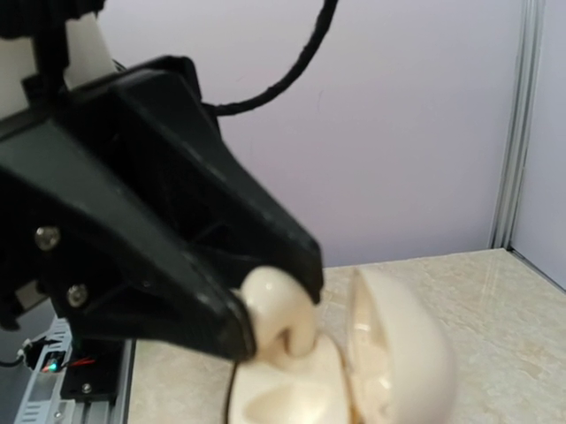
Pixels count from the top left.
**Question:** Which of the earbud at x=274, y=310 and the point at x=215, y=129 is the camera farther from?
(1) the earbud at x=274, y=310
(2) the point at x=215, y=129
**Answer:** 2

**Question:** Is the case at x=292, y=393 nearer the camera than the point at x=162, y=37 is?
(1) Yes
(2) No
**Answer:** 1

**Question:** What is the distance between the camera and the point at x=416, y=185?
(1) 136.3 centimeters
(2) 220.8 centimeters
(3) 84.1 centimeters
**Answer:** 3

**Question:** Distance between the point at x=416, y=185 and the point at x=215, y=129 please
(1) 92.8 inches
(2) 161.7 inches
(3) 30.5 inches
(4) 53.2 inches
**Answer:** 3

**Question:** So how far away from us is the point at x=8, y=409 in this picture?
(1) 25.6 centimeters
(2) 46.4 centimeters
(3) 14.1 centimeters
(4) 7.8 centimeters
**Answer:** 2

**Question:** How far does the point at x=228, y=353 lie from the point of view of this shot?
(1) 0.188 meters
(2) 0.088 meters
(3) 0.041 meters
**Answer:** 2

